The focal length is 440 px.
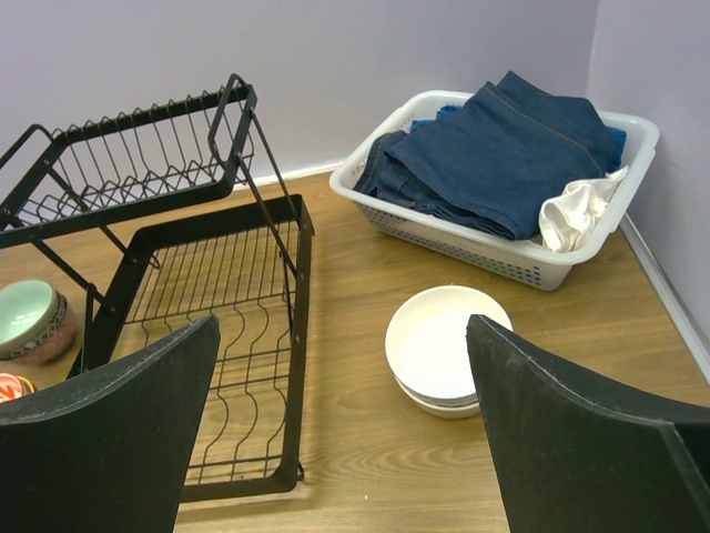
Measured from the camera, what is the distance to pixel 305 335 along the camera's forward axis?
51.9 centimetres

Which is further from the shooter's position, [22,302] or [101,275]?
[101,275]

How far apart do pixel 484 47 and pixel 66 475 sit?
2.432 ft

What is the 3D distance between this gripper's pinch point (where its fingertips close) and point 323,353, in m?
0.401

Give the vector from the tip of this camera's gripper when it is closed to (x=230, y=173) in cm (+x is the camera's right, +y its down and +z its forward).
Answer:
(-11.1, -10.7, 25.1)

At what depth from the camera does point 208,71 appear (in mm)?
696

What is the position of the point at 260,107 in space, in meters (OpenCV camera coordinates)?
(-0.167, -0.275, 0.739)

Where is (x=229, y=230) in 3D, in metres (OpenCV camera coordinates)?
(-0.207, -0.062, 0.700)

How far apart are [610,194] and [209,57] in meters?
0.607

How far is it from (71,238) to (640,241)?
38.62 inches

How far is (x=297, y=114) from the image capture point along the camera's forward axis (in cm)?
74.8

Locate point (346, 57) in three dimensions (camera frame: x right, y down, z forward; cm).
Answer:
(-1.8, -33.1, 67.8)

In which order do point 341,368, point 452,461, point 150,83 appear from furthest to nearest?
1. point 150,83
2. point 341,368
3. point 452,461

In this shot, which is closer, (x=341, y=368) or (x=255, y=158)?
(x=341, y=368)

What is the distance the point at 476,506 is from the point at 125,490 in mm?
378

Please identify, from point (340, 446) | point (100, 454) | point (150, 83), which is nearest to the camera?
point (100, 454)

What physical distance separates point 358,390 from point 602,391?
17.05 inches

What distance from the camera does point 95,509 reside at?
0.081m

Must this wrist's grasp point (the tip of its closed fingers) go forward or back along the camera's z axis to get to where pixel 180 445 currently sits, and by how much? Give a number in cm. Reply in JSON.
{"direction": "back", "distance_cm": 3.1}

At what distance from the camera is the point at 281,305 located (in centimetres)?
60.7

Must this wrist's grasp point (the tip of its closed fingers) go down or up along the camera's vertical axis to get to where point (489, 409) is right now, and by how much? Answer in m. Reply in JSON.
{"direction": "down", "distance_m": 0.020}

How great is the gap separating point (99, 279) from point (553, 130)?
74.0 cm

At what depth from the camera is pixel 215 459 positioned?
1.577 ft

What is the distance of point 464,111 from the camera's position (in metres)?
0.605

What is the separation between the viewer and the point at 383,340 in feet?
1.742

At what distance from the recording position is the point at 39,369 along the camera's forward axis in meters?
0.636
